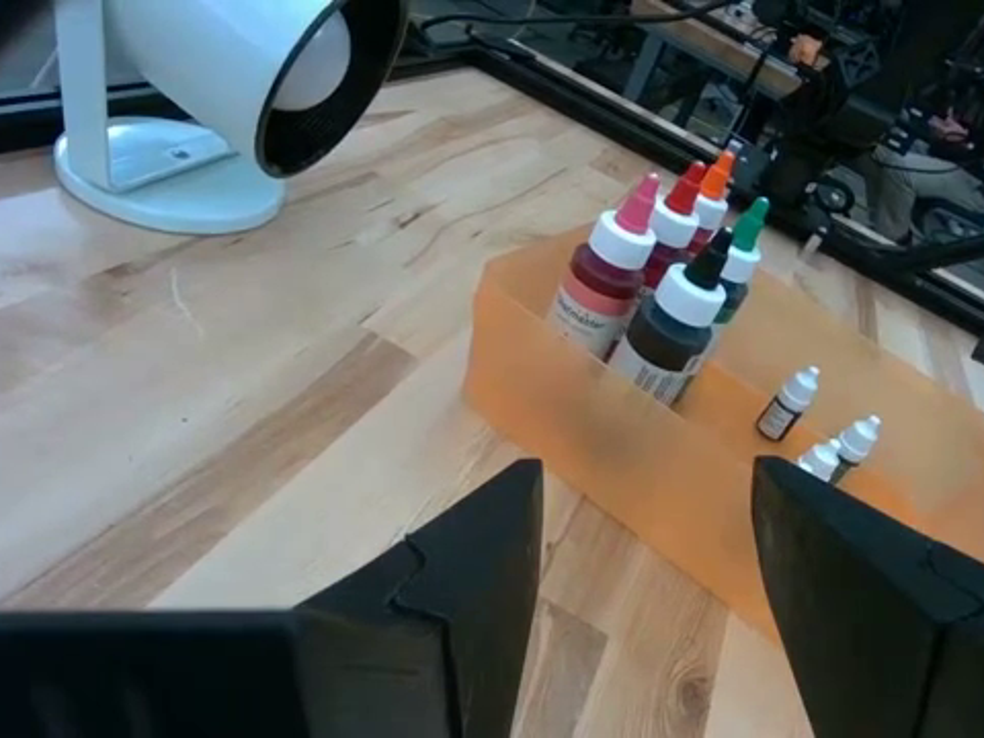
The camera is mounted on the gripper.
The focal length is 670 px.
Measured from the camera, the bottle at column 603, row 277 is 30.8 cm away.
To center on the cap at column 859, row 437, the arm must translate right.
Taken left-right from the claw, the bottle at column 603, row 277 is located 0.6 cm left.
For the fingertips to be even with the cap at column 859, row 437, the arm must advance 22.8 cm.
